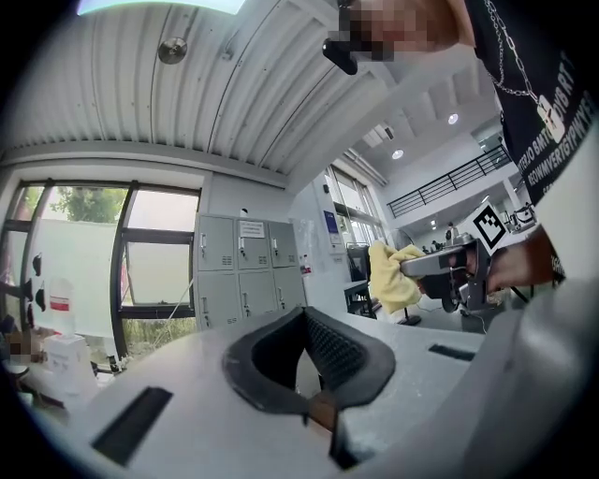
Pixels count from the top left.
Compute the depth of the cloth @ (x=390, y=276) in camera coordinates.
That's 0.18 metres.
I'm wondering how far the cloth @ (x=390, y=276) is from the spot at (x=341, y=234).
Approximately 2.74 metres.
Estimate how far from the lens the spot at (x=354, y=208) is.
Maybe 4.36 metres.
